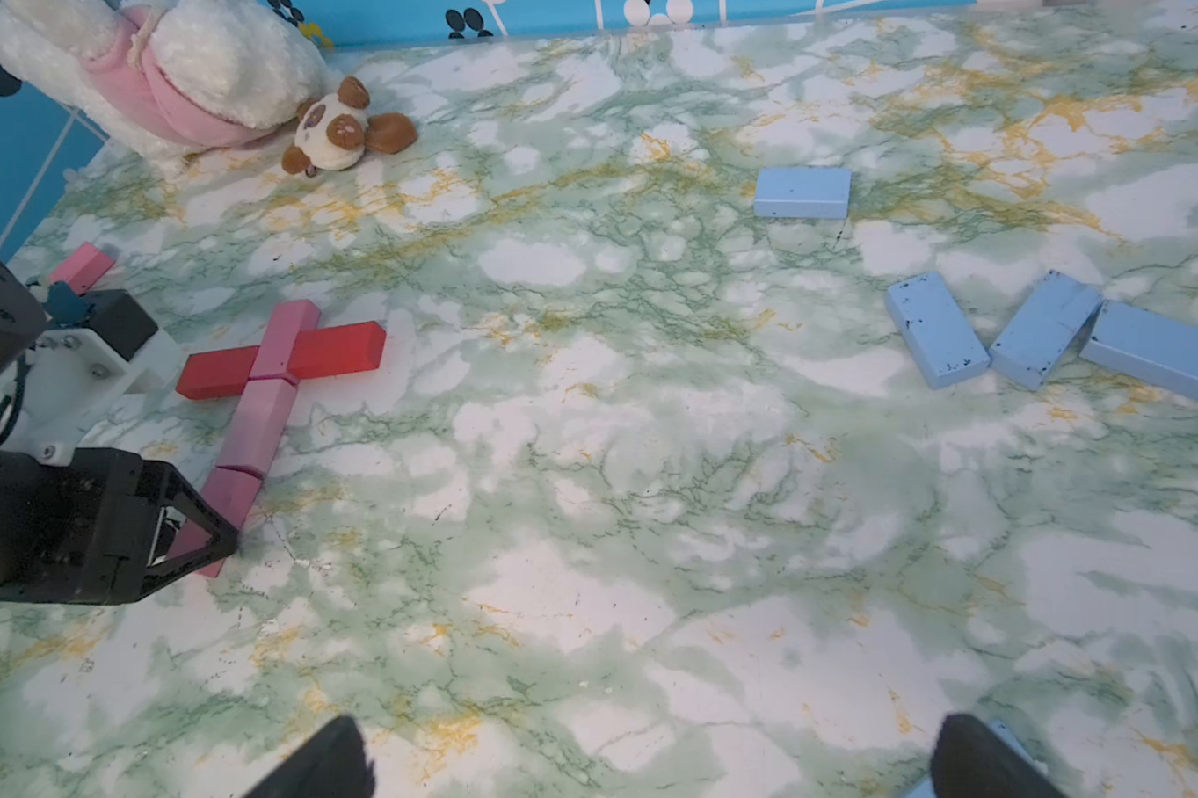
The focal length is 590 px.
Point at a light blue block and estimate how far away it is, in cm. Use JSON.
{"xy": [1168, 352], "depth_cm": 29.3}
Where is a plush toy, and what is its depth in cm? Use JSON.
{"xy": [189, 70], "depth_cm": 45.4}
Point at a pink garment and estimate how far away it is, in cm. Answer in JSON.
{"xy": [142, 92], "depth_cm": 47.3}
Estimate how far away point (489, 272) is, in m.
0.425
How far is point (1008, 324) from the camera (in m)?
0.330
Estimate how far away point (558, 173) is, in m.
0.458
